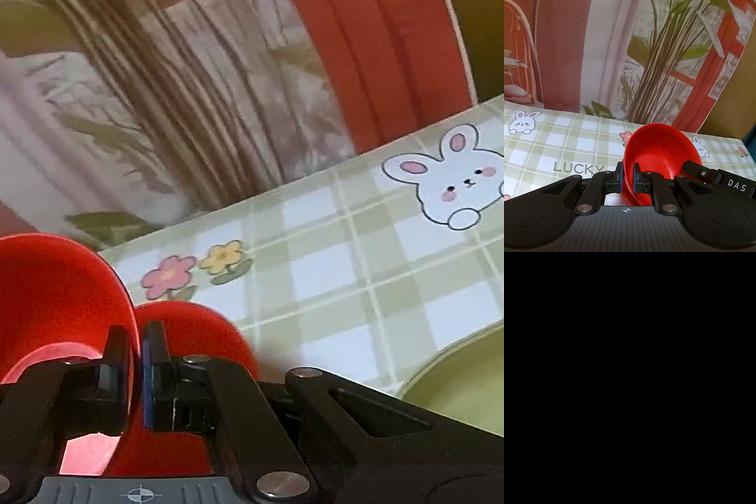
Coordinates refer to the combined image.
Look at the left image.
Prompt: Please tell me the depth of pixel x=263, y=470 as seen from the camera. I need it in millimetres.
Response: approx. 63 millimetres

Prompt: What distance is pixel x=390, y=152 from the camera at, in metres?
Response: approx. 0.35 metres

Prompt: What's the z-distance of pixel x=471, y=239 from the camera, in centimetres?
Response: approx. 27 centimetres

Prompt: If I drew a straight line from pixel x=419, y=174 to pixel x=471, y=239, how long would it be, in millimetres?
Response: approx. 69 millimetres

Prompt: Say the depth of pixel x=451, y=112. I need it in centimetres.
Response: approx. 38 centimetres

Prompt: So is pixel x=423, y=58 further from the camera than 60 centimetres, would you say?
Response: nope

